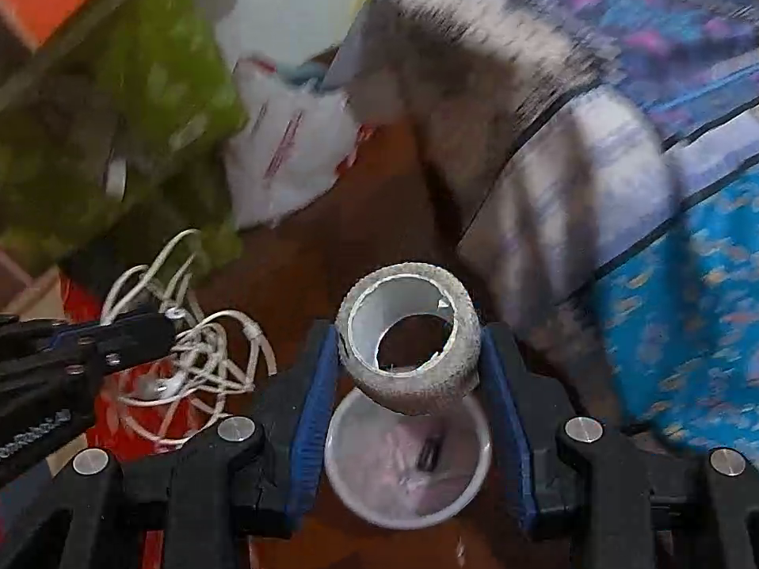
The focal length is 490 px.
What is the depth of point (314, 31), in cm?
110.5
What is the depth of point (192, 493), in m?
0.06
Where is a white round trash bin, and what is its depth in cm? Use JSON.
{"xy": [401, 471], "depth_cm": 63.8}
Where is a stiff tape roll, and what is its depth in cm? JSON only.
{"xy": [387, 295], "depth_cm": 12.9}
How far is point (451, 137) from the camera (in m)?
0.47
